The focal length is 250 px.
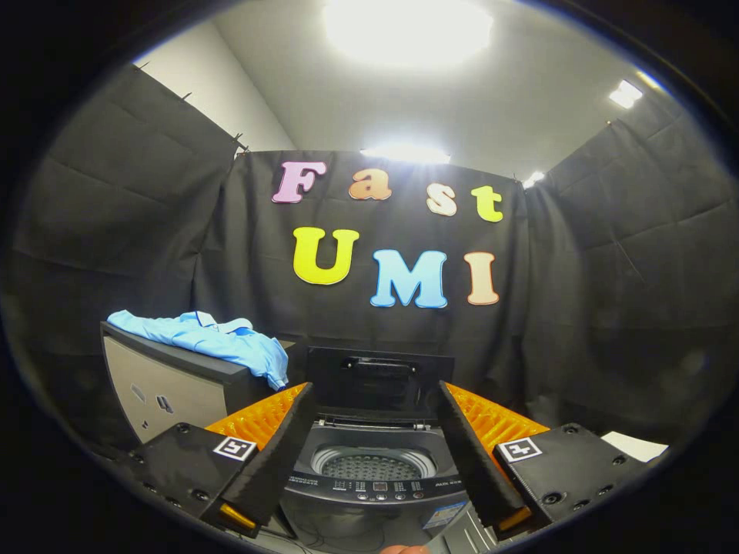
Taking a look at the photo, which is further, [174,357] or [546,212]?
[546,212]

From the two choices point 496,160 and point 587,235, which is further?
point 496,160

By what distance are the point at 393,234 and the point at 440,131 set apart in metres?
1.936

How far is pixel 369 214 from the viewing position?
126.2 centimetres

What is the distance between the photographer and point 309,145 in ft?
8.846

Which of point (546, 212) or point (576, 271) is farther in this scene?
point (546, 212)

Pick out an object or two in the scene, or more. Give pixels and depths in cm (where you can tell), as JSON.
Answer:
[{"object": "blue shirt", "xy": [211, 338], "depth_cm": 36.8}, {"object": "washing machine", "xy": [372, 480]}, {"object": "cabinet", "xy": [165, 385]}]

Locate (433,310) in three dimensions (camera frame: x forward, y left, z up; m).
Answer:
(1.131, -0.293, -0.177)

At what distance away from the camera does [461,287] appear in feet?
3.779

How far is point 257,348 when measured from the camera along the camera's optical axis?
1.336ft

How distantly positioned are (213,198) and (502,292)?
1.615m

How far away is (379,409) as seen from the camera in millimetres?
533

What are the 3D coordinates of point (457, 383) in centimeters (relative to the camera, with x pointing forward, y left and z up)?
(104.6, -41.5, -58.0)

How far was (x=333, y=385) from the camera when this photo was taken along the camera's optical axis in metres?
0.541

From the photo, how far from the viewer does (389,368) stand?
1.822 ft

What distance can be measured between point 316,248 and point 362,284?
308 millimetres

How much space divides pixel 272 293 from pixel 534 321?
1254 millimetres

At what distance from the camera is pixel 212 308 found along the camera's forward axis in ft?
3.382
